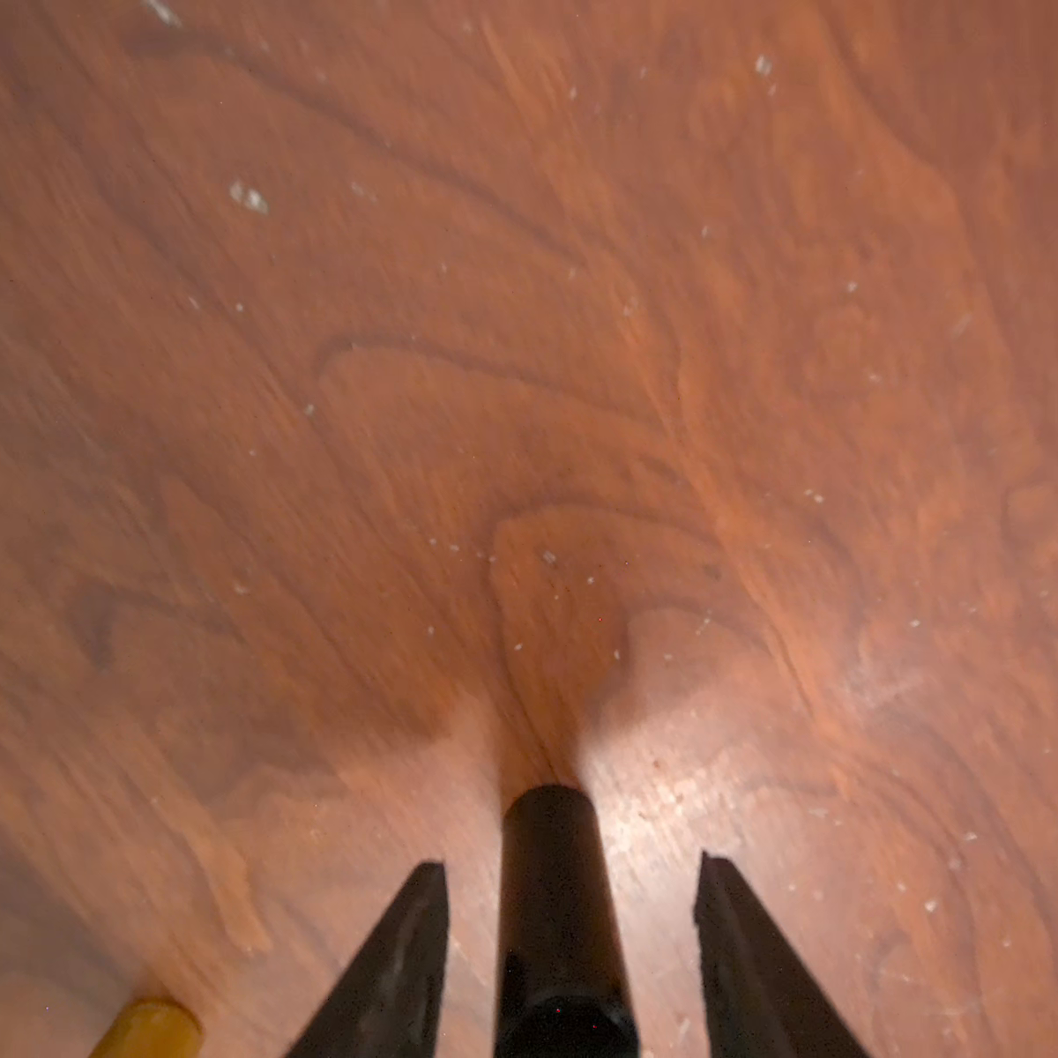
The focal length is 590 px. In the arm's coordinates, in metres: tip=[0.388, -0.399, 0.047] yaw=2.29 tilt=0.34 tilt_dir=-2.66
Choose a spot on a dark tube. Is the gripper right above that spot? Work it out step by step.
Dark tube: at (565, 1011)
Where the gripper would land: (579, 880)
Error right in the image ~ -0.003 m
Error up in the image ~ -0.004 m
Image right, in the arm's axes = (cos(yaw), sin(yaw)) = (cos(2.29), sin(2.29)) = (-0.659, 0.752)
Image up, in the arm's axes = (-sin(yaw), cos(yaw)) = (-0.752, -0.659)
Move = error right * image right + error up * image up = -0.003 * (-0.659, 0.752) + (-0.004) * (-0.752, -0.659) = (0.005, 0.000) m
Target = tip + move = (0.388, -0.399) + (0.005, 0.000) = (0.393, -0.399) m
Length of the move = sqrt(0.005**2 + 0.000**2) = 0.005 m
Lined up (within 0.02 m)? 0.005 < 0.02, so yes
